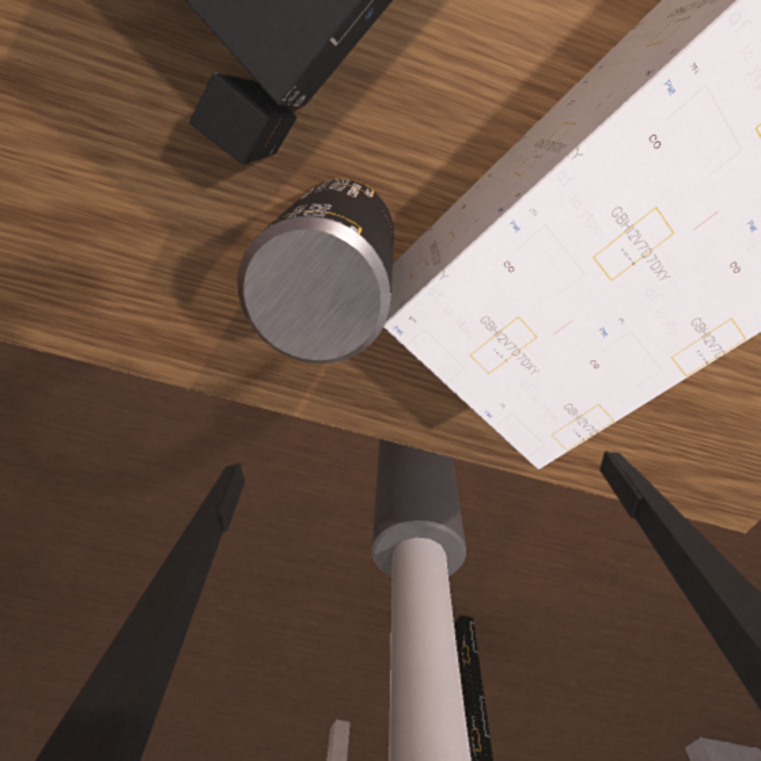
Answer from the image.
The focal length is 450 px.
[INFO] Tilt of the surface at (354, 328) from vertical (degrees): 90 deg
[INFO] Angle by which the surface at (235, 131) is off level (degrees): 0 deg
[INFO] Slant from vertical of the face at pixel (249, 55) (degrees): 90 deg
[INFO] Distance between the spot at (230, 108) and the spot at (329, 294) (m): 0.099 metres
